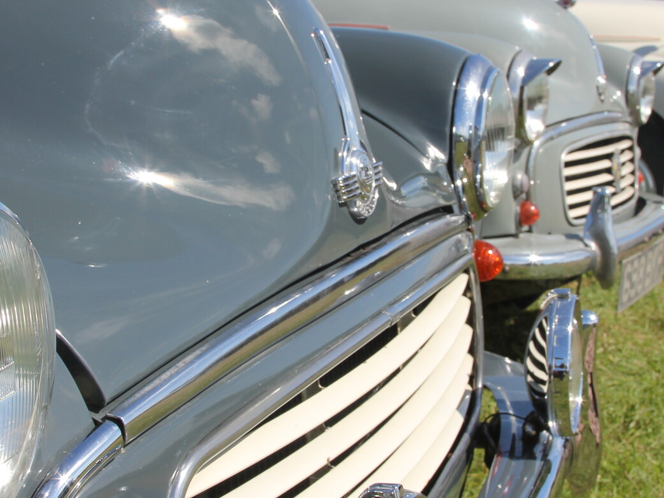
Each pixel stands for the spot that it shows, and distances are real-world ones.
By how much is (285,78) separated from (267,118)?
0.10 m

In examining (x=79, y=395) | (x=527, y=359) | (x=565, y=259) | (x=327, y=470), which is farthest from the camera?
(x=565, y=259)

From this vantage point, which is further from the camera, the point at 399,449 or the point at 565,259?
the point at 565,259

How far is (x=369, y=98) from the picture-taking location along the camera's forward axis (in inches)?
84.2

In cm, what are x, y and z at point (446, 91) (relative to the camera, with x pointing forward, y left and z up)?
(211, -26, 36)

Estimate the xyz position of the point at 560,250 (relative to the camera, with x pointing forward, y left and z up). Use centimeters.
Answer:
(301, -73, 0)

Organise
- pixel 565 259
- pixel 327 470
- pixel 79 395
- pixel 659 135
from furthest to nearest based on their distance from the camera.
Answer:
pixel 659 135 → pixel 565 259 → pixel 327 470 → pixel 79 395

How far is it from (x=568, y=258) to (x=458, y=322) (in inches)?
52.7

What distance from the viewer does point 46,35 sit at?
1.27 m

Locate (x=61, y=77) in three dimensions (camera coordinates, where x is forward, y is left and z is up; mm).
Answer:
(1249, 365, 232)

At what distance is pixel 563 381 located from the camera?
1712 mm

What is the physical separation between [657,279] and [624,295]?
41cm

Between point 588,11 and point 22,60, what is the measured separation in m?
5.21

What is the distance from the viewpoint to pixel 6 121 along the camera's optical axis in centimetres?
118

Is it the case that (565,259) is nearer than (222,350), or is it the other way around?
(222,350)

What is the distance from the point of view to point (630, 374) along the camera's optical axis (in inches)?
137

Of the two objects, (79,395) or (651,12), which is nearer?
(79,395)

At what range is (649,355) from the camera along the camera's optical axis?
365 cm

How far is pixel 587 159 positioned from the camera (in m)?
3.54

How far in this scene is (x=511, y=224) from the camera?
310 centimetres

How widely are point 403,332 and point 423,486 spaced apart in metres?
0.26

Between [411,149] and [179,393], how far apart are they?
41.4 inches

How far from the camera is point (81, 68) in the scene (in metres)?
1.26
